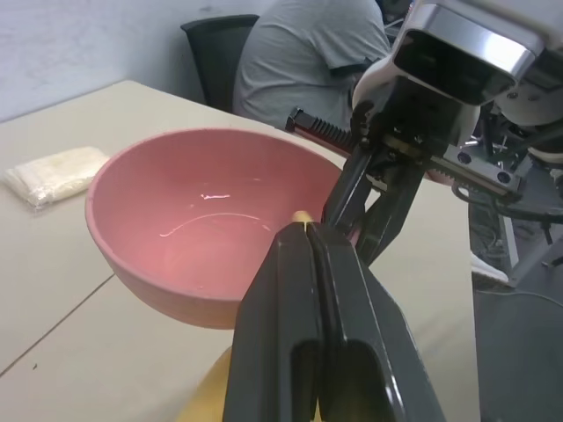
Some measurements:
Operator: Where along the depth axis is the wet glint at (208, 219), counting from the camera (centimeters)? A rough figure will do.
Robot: 21 cm
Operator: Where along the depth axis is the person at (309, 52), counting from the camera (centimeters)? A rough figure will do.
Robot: 83 cm
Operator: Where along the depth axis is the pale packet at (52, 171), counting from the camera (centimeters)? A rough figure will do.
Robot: 46 cm
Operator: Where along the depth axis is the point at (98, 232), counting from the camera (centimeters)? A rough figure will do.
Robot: 13 cm
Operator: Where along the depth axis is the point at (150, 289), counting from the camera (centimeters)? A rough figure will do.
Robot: 12 cm
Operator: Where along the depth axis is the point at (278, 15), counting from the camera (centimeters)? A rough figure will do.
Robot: 83 cm
